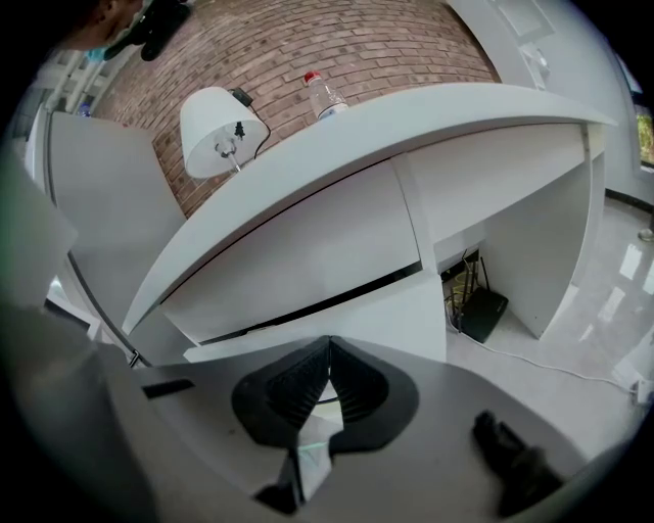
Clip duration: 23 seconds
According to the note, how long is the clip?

23 seconds

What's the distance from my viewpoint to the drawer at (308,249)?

Around 10.8 cm.

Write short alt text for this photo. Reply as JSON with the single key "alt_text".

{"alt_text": "Fisheye view from a gripper facing white furniture, with items on top and a brick-patterned wall behind"}

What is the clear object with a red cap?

A plastic bottle

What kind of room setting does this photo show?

An indoor room with white furniture

